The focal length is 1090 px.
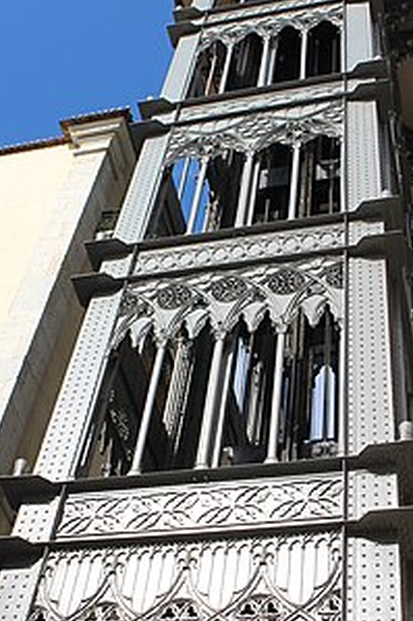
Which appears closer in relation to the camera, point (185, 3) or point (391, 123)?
point (391, 123)

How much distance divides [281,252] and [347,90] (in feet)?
12.3

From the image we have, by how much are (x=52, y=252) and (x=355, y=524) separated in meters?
10.5

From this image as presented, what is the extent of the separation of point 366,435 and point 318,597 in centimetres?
168

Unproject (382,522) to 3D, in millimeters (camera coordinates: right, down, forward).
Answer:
(1381, 1659, 8601)

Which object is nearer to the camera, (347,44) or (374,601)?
(374,601)

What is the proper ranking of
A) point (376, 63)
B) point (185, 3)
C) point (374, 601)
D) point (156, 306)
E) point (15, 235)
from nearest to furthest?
point (374, 601) < point (156, 306) < point (376, 63) < point (15, 235) < point (185, 3)

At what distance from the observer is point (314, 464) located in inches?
370

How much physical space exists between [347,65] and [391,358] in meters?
6.51

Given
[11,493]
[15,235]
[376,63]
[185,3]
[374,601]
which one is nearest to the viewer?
[374,601]

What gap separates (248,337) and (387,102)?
161 inches

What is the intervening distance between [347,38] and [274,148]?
195cm

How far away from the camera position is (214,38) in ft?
58.3

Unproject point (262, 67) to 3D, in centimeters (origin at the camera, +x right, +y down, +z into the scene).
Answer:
(84, -366, 1649)

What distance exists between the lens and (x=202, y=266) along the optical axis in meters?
12.3

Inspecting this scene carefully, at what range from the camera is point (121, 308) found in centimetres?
1206

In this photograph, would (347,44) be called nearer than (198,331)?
No

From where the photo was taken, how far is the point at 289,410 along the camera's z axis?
14259 millimetres

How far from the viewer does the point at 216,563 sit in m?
8.93

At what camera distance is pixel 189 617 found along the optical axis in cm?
854

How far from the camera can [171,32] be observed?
59.9ft

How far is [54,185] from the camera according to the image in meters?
20.1

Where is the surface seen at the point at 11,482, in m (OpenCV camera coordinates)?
(-1.78, 1.57, 9.91)
